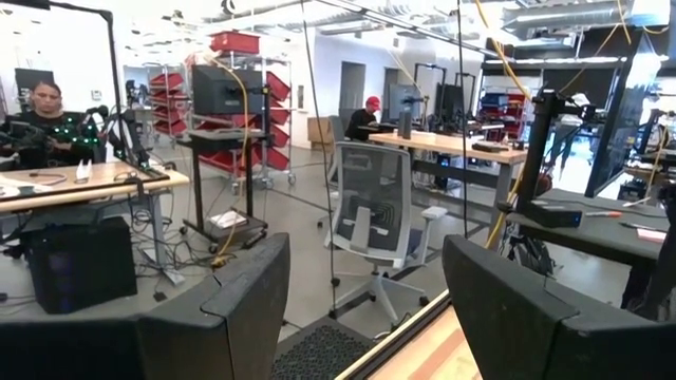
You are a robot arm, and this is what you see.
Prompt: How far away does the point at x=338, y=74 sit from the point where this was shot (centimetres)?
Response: 503.2 cm.

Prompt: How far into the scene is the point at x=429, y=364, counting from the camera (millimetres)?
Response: 671 mm.

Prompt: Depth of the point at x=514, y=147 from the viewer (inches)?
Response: 90.1 in.

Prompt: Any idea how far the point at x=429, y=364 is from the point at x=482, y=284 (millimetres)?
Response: 682 mm.

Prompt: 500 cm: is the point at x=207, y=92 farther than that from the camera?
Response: No.

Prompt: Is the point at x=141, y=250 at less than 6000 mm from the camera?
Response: Yes.

